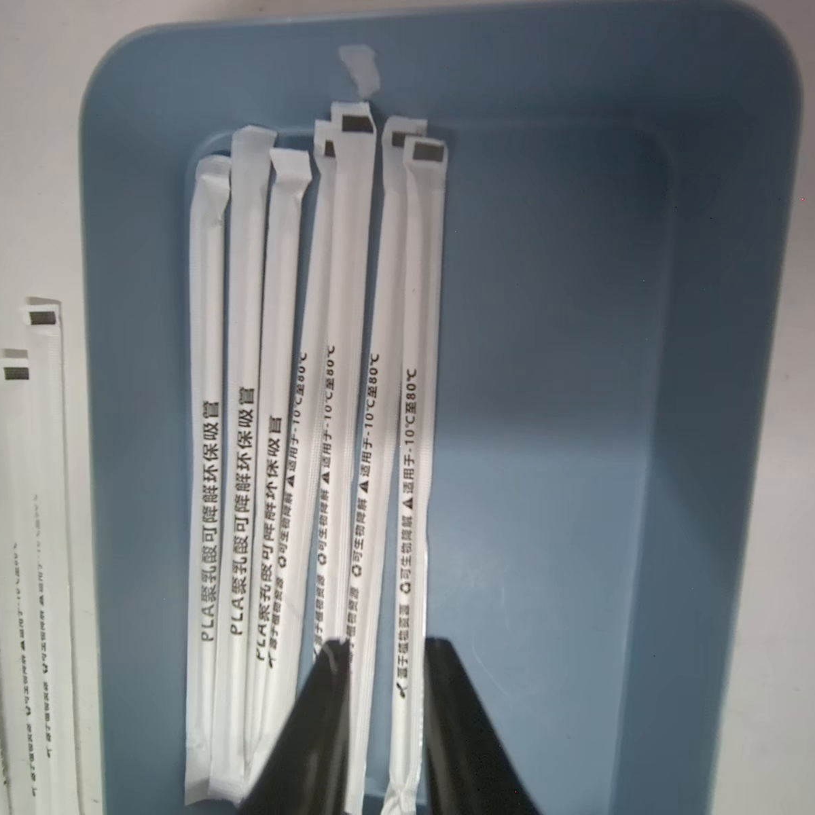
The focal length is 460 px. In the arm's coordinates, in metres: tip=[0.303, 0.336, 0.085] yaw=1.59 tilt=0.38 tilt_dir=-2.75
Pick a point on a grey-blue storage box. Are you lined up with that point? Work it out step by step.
Grey-blue storage box: at (615, 117)
Spot straight below the gripper: (404, 533)
Error right in the image ≈ 0.064 m
Error up in the image ≈ 0.130 m
Image right, in the arm's axes = (cos(yaw), sin(yaw)) = (cos(1.59), sin(1.59)) = (-0.019, 1.000)
Image up, in the arm's axes = (-sin(yaw), cos(yaw)) = (-1.000, -0.019)
Move = error right × image right + error up × image up = 0.064 × (-0.019, 1.000) + 0.130 × (-1.000, -0.019) = (-0.131, 0.062) m
Goal = tip + move = (0.303, 0.336) + (-0.131, 0.062) = (0.172, 0.398) m
Length of the move = √((-0.131)² + 0.062²) = 0.145 m
Lined up (within 0.02 m)? 0.145 ≥ 0.02, so no
